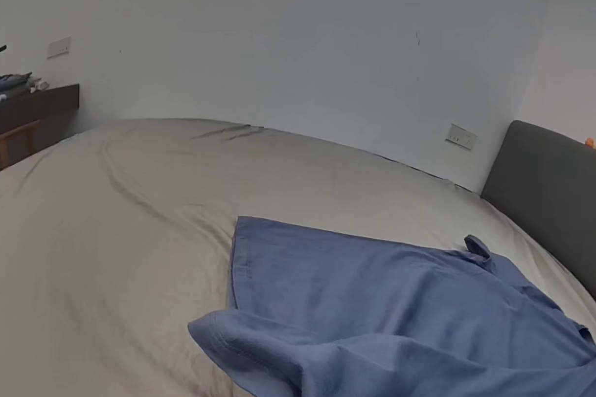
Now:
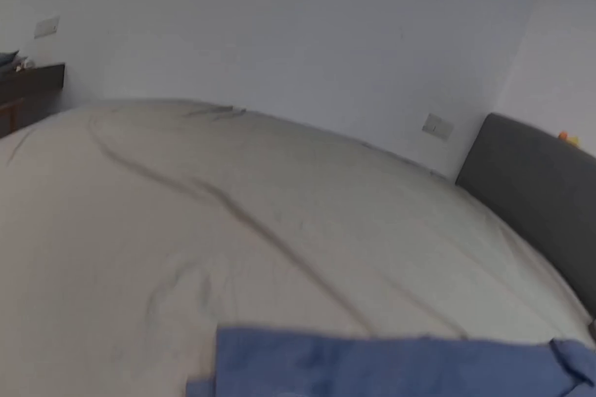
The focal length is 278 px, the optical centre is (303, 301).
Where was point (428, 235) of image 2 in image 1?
hidden
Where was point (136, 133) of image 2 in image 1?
[147, 160]
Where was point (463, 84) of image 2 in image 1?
[484, 92]
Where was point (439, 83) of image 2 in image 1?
[459, 92]
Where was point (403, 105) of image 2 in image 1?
[424, 117]
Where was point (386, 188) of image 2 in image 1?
[408, 212]
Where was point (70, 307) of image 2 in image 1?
[67, 374]
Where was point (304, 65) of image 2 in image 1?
[320, 79]
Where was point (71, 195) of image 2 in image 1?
[74, 237]
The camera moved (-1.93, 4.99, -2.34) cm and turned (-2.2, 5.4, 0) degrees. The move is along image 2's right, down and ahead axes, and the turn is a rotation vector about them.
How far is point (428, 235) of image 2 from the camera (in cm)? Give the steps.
Same point in image 1: hidden, so can't triangulate
Depth by eye: about 50.5 cm
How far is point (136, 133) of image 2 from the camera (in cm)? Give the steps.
Same point in image 1: (147, 160)
Lens distortion: too large to triangulate
Depth by eye: about 53.1 cm
